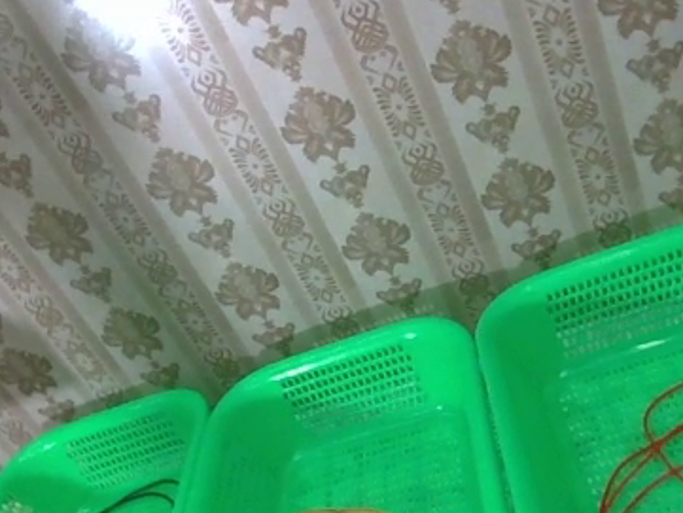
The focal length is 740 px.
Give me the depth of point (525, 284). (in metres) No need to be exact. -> Approximately 0.67 meters
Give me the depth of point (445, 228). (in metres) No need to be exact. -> Approximately 0.71 meters
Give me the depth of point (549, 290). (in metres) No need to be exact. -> Approximately 0.67 meters
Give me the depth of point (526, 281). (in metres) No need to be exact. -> Approximately 0.67 meters
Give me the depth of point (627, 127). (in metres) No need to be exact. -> Approximately 0.65 meters
